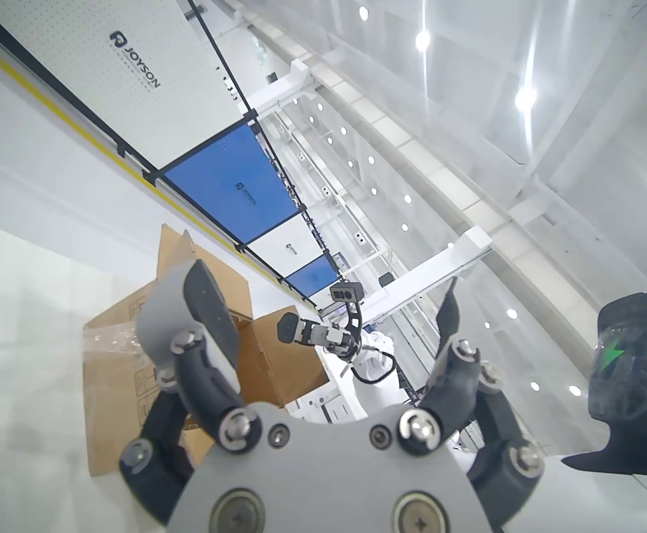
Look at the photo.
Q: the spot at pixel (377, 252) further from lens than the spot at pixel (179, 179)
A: Yes.
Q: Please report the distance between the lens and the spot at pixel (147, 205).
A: 6.3 ft.
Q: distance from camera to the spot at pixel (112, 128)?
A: 5.8 ft.
